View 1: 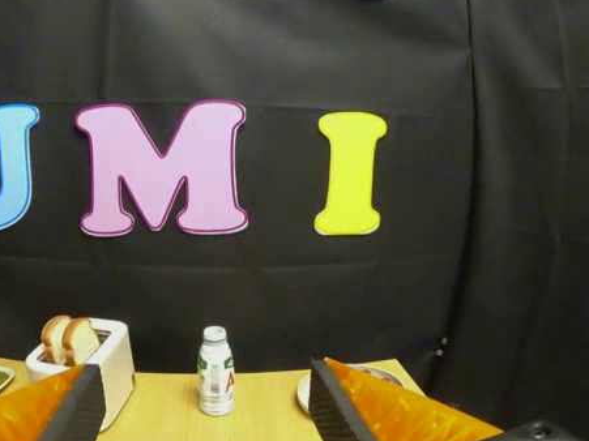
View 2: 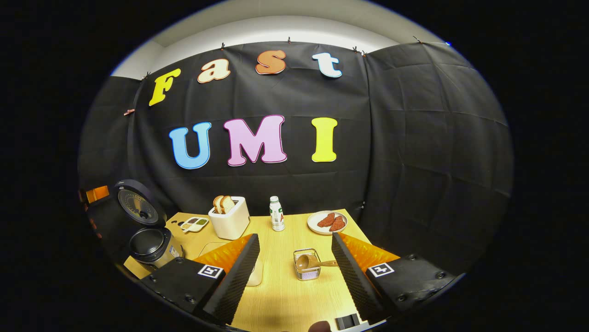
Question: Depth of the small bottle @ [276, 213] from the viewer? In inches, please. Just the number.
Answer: 25

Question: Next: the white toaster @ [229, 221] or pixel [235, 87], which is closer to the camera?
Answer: white toaster @ [229, 221]

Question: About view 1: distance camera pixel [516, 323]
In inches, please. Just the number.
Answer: 38

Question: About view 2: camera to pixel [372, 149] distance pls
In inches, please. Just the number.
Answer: 38

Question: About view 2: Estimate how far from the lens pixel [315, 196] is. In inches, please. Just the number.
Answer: 38

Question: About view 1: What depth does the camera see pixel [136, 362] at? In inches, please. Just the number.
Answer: 35

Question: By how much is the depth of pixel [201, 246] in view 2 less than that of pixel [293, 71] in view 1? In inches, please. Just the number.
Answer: 16

